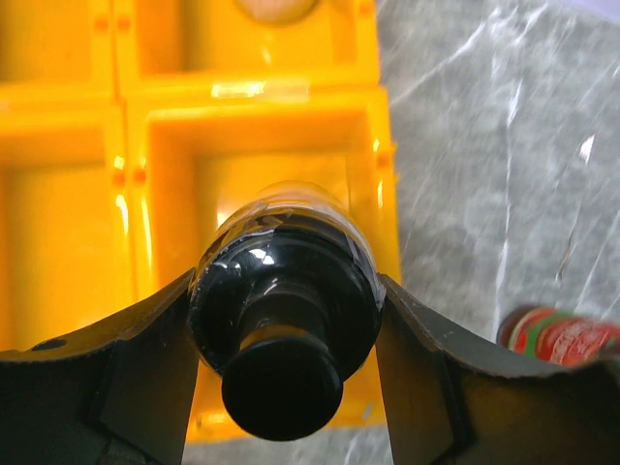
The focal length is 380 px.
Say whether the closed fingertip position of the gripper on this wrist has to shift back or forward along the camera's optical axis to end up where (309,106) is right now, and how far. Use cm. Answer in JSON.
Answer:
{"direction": "forward", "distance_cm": 2.4}

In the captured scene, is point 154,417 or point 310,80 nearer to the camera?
point 154,417

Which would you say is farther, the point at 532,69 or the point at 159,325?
the point at 532,69

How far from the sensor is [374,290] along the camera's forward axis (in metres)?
0.108

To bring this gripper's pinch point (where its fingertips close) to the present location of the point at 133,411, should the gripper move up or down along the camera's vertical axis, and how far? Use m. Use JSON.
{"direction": "down", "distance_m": 0.021}

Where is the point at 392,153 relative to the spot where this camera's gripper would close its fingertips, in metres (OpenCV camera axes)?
(0.044, -0.055, 0.025)

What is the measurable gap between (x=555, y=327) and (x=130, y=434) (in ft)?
0.717

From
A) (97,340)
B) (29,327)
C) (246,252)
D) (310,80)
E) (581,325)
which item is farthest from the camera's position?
(29,327)

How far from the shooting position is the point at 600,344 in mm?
179

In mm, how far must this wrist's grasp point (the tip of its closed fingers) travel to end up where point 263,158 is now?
120

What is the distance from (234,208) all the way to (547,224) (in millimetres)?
211

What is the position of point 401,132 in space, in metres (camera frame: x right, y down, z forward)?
(0.062, -0.069, 0.254)

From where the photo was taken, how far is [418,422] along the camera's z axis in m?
0.086

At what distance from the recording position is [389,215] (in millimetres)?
175

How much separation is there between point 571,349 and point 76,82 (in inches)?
10.62

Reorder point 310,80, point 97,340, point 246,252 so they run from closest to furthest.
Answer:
point 97,340 → point 246,252 → point 310,80

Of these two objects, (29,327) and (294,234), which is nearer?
(294,234)

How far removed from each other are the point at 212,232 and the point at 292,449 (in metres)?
0.152

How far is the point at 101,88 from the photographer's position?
16.9 cm

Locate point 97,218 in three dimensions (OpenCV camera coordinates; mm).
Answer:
(-136, -11, 243)

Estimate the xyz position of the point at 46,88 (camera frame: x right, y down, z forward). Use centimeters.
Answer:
(-11.7, -6.6, 16.8)

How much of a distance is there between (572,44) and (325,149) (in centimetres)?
18.9

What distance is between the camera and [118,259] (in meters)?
0.169

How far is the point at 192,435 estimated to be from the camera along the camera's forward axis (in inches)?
7.81

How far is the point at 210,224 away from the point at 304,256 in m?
0.156

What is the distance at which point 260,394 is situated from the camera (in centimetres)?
7.9

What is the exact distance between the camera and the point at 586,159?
10.16 inches
